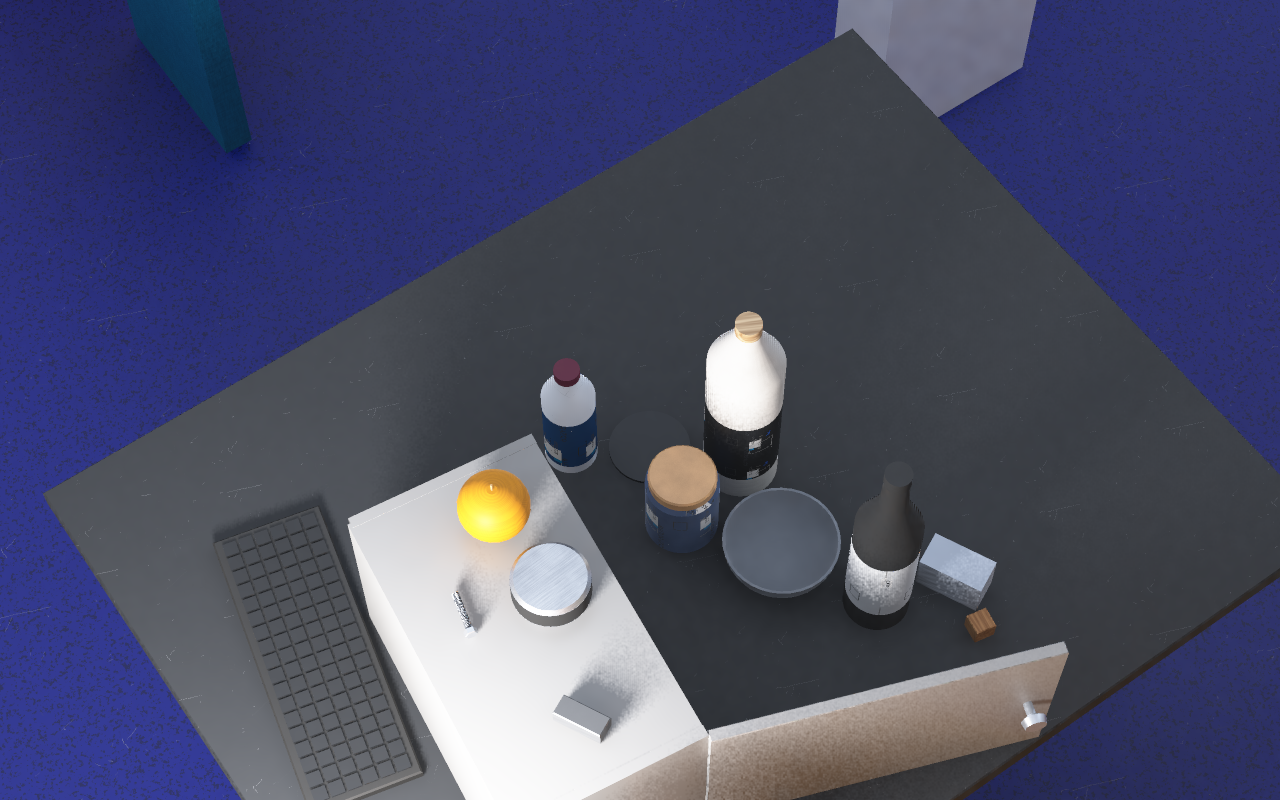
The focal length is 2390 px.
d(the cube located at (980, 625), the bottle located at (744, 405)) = 37 cm.
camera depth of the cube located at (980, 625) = 269 cm.
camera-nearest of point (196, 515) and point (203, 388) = Point (196, 515).
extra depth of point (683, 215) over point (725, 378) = 41 cm.
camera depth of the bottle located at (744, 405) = 262 cm.
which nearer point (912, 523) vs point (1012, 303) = Point (912, 523).
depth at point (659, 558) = 276 cm.
